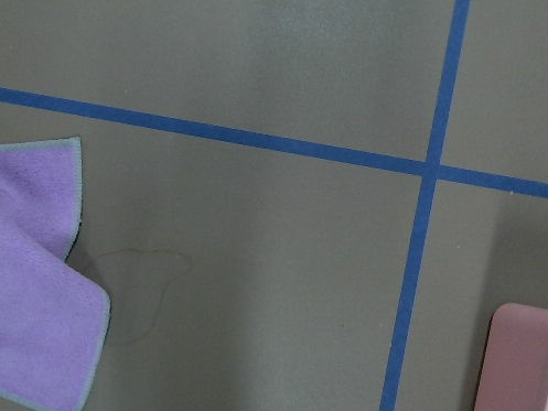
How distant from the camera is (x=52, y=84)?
36.6cm

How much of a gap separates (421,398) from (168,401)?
0.179 meters

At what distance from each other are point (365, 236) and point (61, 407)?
0.250m

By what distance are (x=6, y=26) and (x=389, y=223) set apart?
0.313 meters

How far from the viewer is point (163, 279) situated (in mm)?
362

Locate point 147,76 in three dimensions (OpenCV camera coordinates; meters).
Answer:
(-0.092, -0.093, 0.366)

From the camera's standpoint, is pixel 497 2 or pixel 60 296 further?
pixel 497 2

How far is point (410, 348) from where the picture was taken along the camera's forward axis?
361 millimetres

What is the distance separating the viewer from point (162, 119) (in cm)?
36.5

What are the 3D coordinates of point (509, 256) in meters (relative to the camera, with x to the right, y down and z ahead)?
(0.164, 0.035, 0.363)

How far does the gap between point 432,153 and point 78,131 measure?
25.4 centimetres

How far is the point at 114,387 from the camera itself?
361mm

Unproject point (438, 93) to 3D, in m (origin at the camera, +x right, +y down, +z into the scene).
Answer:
(0.115, -0.079, 0.366)

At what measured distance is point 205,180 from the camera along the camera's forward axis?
0.364m

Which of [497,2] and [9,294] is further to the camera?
[497,2]

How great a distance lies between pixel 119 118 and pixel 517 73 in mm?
283

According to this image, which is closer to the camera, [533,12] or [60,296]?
[60,296]

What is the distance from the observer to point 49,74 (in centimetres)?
36.6

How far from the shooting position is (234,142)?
364 millimetres

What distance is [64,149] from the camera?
14.30 inches

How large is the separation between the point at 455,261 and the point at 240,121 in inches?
7.10
